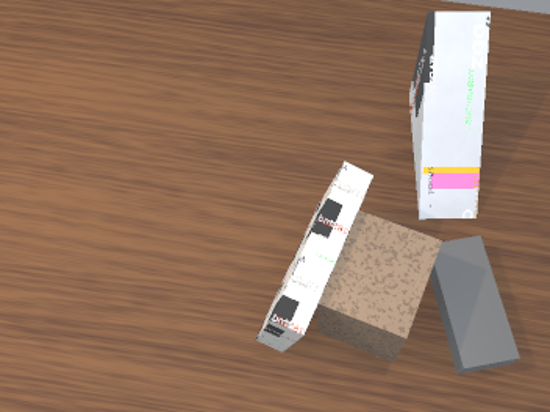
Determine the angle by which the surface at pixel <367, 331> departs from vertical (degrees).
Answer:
1°
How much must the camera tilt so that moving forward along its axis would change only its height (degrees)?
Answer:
27°
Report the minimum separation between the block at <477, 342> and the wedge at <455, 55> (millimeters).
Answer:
28 millimeters
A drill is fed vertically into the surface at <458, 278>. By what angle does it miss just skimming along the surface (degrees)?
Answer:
90°
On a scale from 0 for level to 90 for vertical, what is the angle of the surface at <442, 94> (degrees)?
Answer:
38°
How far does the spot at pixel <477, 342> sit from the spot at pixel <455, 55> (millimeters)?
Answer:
240 millimeters
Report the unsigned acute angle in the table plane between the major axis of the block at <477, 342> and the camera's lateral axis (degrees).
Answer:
81°
